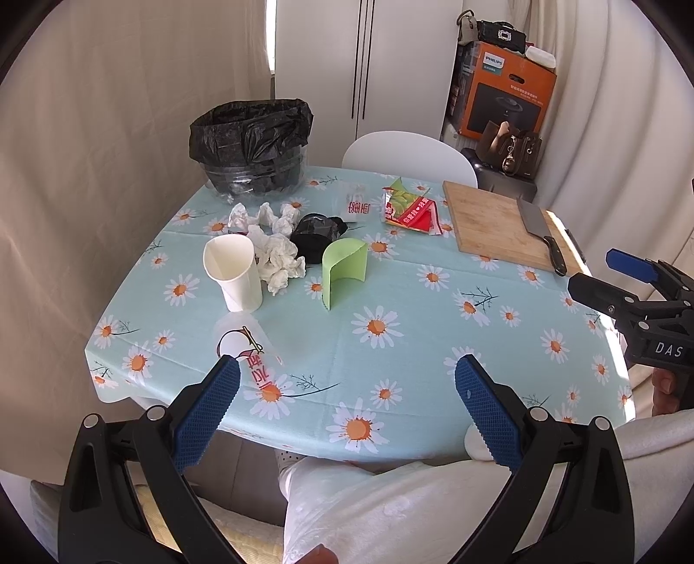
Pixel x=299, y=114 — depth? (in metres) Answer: About 0.391 m from the camera.
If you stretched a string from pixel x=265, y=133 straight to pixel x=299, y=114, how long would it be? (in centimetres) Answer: Approximately 7.0 cm.
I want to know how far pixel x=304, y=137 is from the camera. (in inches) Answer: Its depth is about 17.4 in.
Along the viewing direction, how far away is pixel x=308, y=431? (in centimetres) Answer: Close to 25.2 cm.
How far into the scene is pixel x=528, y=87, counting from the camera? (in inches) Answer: The depth is 30.7 in.
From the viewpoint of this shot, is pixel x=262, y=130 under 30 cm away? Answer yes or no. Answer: No
